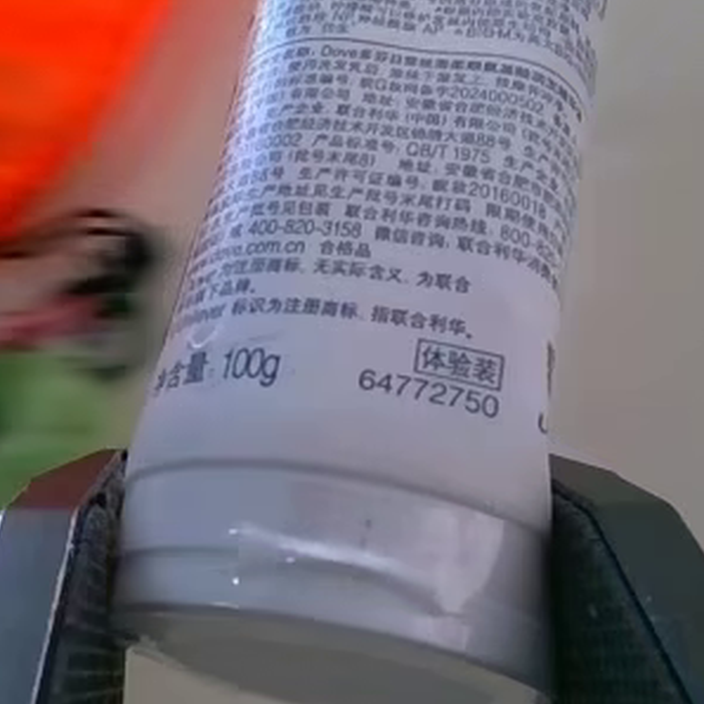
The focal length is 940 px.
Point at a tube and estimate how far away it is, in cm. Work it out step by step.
Location: (416, 197)
Endpoints: (191, 253), (558, 284)
Size in pixels = √((558 - 191)² + (284 - 253)²) = 368 px
True size ≈ 3.6 cm
Distance = focal length · true size / size in pixels = 940 · 3.6 / 368 = 9.2 cm
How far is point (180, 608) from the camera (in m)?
0.073
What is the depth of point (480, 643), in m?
0.070
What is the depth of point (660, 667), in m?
0.061
